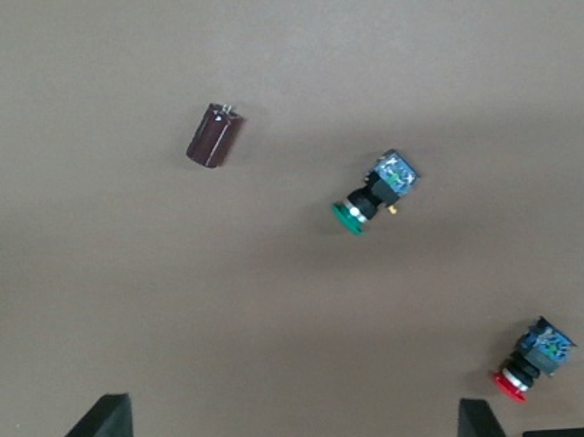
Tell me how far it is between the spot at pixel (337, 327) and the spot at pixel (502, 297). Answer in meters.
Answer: 0.162 m
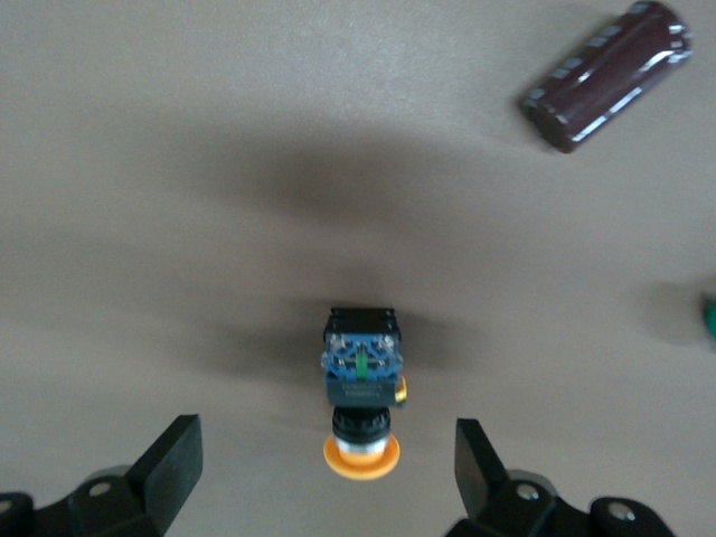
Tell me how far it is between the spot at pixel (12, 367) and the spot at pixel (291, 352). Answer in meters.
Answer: 0.151 m
